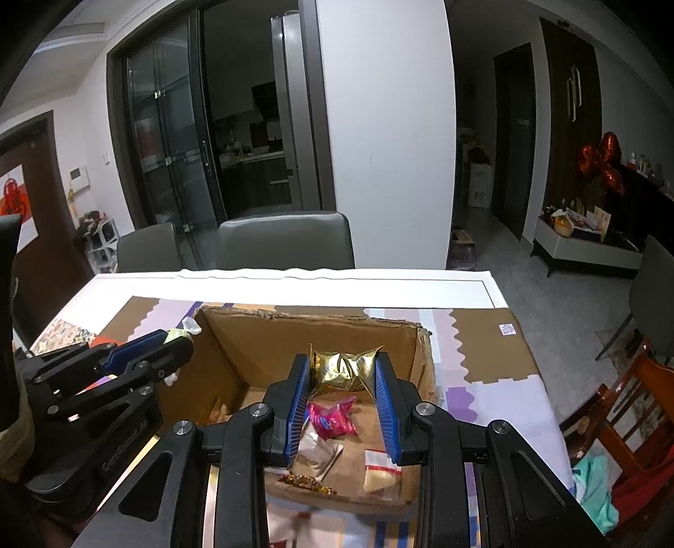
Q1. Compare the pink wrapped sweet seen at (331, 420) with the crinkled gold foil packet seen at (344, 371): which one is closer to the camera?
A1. The crinkled gold foil packet, I think.

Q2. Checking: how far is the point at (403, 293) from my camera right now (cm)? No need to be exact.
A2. It's roughly 49 centimetres from the lens.

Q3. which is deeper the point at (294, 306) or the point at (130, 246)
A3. The point at (130, 246) lies farther out.

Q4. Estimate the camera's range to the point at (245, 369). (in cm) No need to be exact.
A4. Maybe 31 centimetres.

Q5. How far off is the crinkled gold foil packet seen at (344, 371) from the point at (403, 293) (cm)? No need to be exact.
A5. About 40 centimetres apart.

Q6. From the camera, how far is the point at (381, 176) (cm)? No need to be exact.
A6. About 114 centimetres.

